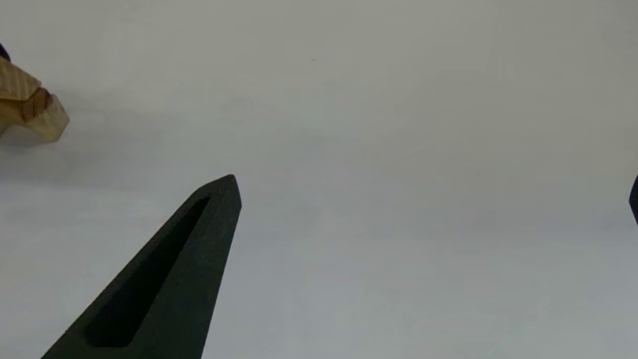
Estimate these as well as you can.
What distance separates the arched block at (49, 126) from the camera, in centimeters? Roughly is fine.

45 cm

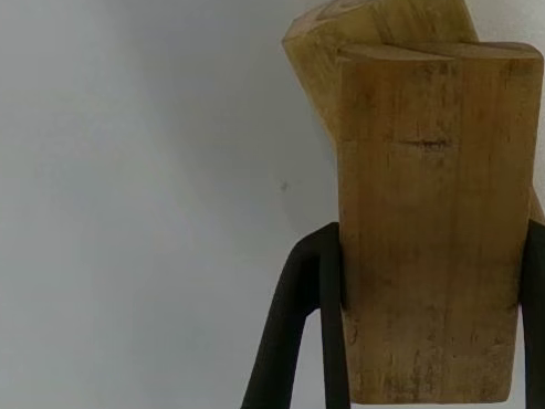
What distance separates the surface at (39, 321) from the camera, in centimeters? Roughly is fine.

19 cm

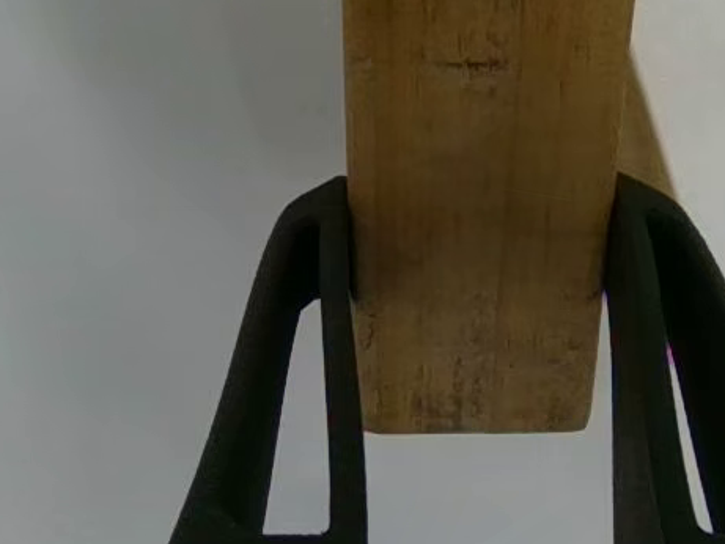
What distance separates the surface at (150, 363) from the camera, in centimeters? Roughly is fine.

21 cm

